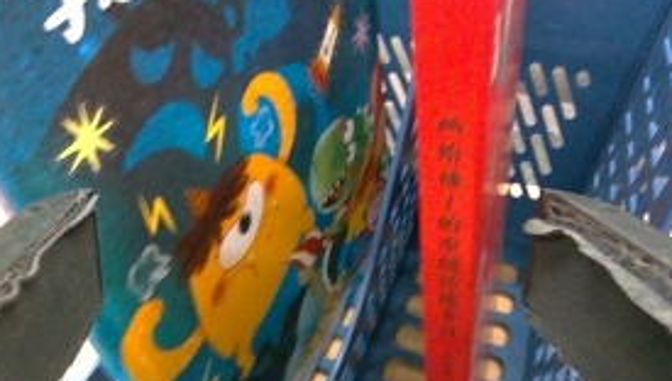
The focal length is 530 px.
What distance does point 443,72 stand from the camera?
0.099 m

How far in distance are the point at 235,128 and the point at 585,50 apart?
17.8cm

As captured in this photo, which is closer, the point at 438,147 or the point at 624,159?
the point at 438,147

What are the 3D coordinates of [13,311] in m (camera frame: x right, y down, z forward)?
(-0.041, 0.016, 0.063)

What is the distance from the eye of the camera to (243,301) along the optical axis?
206 mm

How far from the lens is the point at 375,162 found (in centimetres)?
32.0

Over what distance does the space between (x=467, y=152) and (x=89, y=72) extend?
0.089 meters

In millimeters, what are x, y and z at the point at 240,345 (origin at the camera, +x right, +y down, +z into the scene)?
(-39, 62, 210)

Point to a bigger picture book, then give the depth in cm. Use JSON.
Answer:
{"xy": [216, 155], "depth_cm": 17.5}

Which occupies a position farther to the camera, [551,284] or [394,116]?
[394,116]

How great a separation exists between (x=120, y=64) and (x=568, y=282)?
111 millimetres

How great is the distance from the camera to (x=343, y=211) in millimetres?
287

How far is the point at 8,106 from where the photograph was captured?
0.342ft

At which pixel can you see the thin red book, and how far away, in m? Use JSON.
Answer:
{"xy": [465, 169], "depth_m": 0.109}

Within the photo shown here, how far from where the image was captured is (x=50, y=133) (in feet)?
0.375

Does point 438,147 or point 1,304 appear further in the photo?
point 438,147

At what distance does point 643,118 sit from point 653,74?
0.79 inches

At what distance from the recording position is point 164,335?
0.541 feet

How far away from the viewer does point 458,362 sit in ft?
0.455
